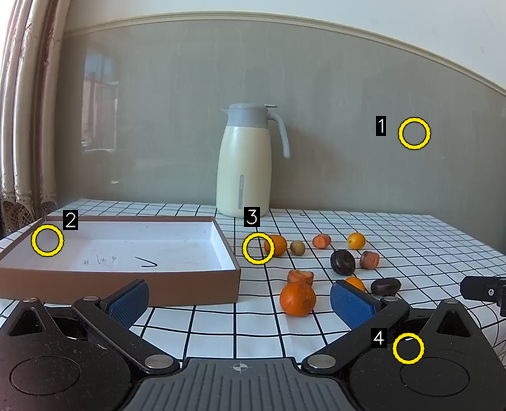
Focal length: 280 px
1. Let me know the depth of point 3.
49.1 centimeters
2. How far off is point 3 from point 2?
39.5 centimeters
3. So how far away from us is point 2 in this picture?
40.0 centimeters
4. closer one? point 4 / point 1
point 4
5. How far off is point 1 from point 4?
89.4 centimeters
